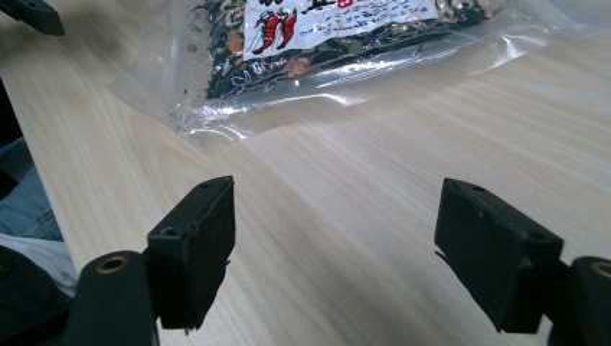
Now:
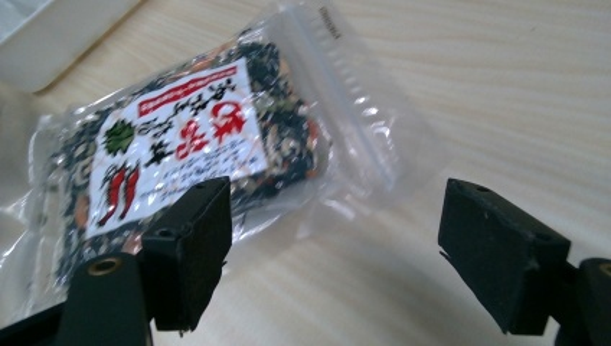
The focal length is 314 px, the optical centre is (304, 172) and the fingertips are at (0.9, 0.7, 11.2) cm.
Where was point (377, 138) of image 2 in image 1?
out of view
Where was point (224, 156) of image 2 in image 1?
[392, 5]
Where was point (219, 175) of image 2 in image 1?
[389, 18]
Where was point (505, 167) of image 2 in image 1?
out of view
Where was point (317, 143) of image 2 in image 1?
[490, 2]
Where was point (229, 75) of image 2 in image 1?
out of view
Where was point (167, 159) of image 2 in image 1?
[328, 7]
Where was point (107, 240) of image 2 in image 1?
[265, 63]
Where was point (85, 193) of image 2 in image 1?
[238, 31]
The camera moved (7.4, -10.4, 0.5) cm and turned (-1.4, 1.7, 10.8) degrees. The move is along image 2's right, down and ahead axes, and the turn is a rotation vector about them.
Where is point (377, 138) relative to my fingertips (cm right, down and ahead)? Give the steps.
Match in image 1: out of view, so can't triangulate
Estimated depth ~ 17.2 cm
Right of the camera = (x - centre x) * depth / focal length = (377 - 304) * 17.2 / 314 = 4.0 cm
Down from the camera = (y - centre y) * depth / focal length = (138 - 172) * 17.2 / 314 = -1.9 cm
From the fingertips = (right, down, depth) - fingertips = (4.0, -1.9, 17.2) - (0.9, 0.7, 11.2) = (3.1, -2.6, 6.0) cm
Between the fingers? no
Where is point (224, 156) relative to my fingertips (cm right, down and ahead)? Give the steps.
Match in image 1: (392, 5)
Lens distortion: small
Without the rotation = (392, 5) rotated by (1.4, -1.7, -10.8) degrees = (350, -17)
Shift in y = -17 - 156 = -173 px
Pixels from centre = -17 - 172 = -189 px
Depth = (focal length * move down - pixels from centre * move ahead) / shift = (314 * (-10.4) - (-189) * 0.5) / (-173) = (-3265.6 - (-94.5)) / (-173) = -3171.1 / (-173) = 18.3 cm
Right of the camera = (x - centre x) * depth / focal length = (224 - 304) * 18.3 / 314 = -4.7 cm
Down from the camera = (y - centre y) * depth / focal length = (156 - 172) * 18.3 / 314 = -0.9 cm
From the fingertips = (right, down, depth) - fingertips = (-4.7, -0.9, 18.3) - (0.9, 0.7, 11.2) = (-5.6, -1.6, 7.1) cm
Between the fingers? no
